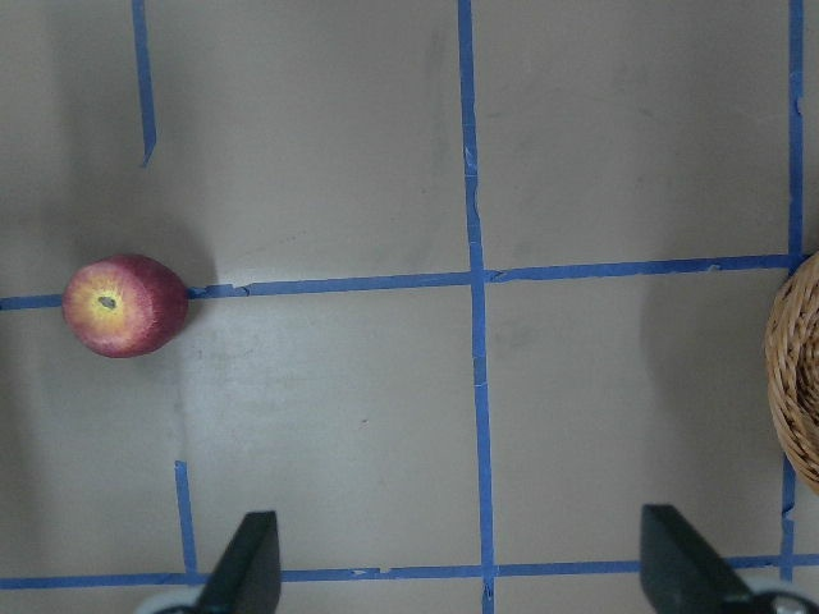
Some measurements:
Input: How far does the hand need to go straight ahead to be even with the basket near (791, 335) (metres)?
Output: approx. 0.218 m
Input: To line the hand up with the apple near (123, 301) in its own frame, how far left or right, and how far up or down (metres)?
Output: left: 0.208 m, up: 0.034 m
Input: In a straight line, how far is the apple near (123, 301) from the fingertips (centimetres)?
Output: approx. 32.5 cm
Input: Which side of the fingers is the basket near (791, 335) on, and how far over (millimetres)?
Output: right: 227 mm
